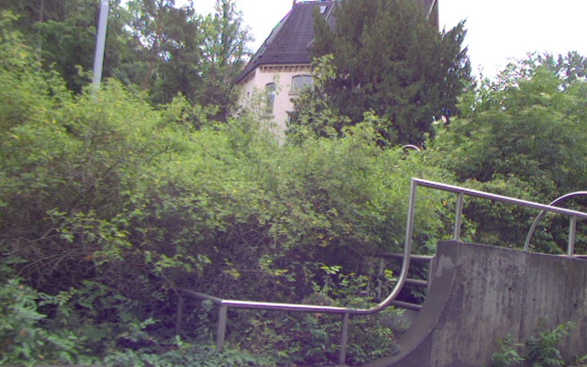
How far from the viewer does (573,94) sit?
35.7 feet

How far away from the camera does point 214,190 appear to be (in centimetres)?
534

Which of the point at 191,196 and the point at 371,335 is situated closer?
the point at 191,196

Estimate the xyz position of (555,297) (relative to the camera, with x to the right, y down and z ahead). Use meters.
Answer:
(2.77, 1.16, 6.39)

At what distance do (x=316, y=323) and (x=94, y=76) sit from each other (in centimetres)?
434

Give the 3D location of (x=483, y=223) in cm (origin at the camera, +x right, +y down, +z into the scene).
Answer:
(307, 63, 986)

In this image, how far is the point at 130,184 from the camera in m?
5.29

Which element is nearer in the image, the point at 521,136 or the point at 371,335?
the point at 371,335

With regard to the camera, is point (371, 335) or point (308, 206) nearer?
point (371, 335)

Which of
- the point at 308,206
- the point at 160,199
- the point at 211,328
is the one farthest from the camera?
the point at 308,206

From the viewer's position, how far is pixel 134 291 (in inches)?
204

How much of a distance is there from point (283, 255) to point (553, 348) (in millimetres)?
3106

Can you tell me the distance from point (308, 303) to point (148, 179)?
1.76 m

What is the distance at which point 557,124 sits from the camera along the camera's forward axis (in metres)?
10.5

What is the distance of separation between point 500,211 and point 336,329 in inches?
215

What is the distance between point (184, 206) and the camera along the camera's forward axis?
17.1 ft

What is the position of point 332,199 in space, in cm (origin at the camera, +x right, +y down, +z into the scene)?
(38, 15, 594)

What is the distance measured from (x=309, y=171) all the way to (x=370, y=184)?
2.29 ft

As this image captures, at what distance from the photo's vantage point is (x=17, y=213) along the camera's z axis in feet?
17.5

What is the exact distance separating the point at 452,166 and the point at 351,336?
620cm

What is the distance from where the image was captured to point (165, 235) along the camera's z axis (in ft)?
18.5

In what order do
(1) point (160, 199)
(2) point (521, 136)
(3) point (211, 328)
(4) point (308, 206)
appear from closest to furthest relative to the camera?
1. (1) point (160, 199)
2. (3) point (211, 328)
3. (4) point (308, 206)
4. (2) point (521, 136)

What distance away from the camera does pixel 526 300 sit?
6.11 meters
